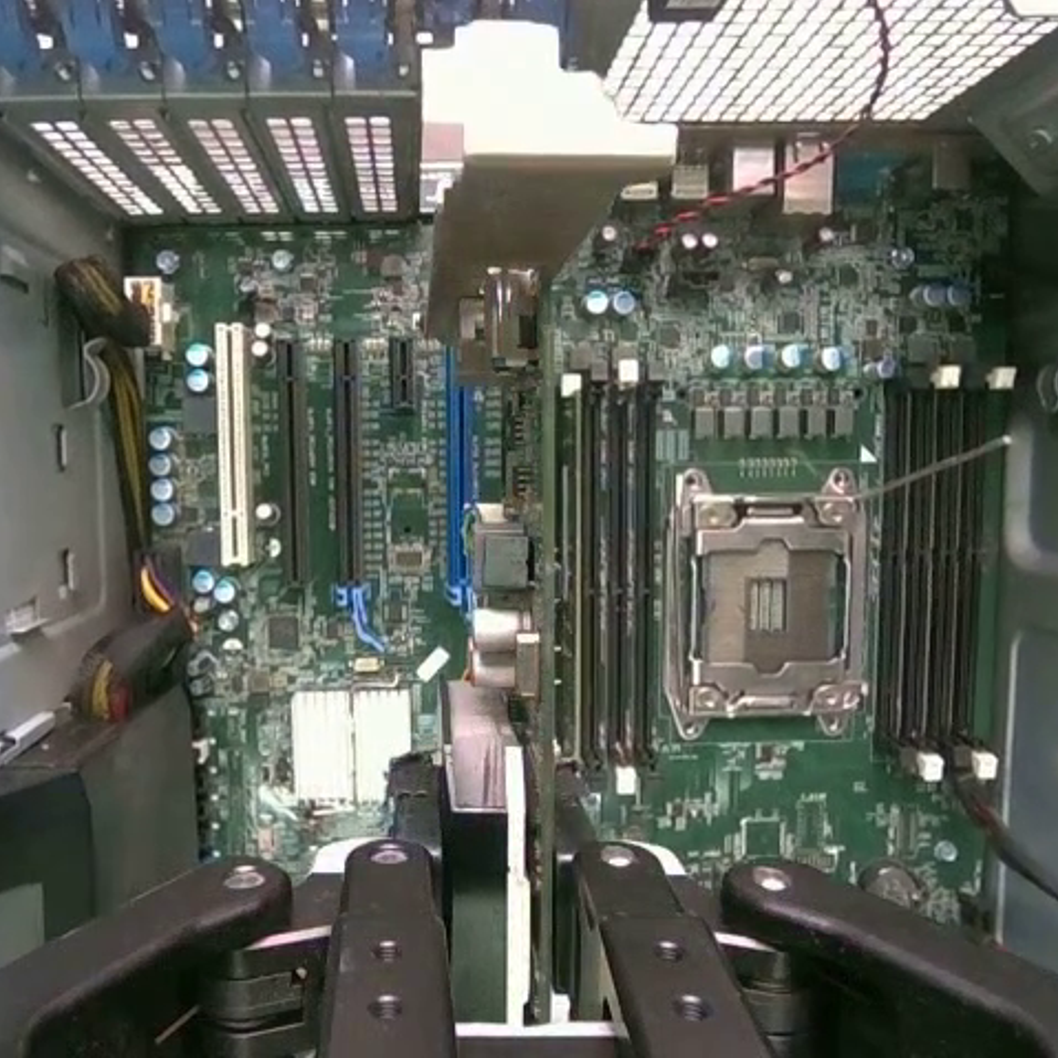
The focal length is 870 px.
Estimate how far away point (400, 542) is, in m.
0.325
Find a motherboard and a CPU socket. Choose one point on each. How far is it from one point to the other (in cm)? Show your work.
Motherboard: at (729, 451), depth: about 32.4 cm
CPU socket: at (763, 577), depth: about 32.6 cm
Difference across the image: about 4.9 cm
Depth difference = 32.6 - 32.4 = 0.2 cm
Total distance = sqrt(difference across the image^2 + depth difference^2) = sqrt(4.9^2 + 0.2^2) = 4.9 cm
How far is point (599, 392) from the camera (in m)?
0.313
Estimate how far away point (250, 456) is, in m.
0.319
